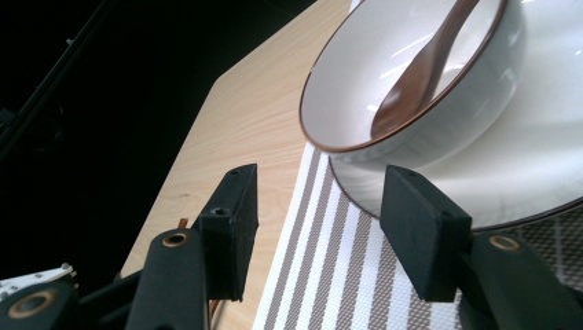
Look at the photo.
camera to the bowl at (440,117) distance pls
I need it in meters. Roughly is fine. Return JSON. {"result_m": 0.11}
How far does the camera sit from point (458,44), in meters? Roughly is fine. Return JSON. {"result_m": 0.13}
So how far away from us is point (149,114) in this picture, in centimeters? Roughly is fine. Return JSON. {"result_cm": 124}
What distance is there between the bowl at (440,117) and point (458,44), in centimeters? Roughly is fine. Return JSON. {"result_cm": 5}
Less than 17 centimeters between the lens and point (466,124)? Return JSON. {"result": true}
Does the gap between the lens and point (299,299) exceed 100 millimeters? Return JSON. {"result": true}
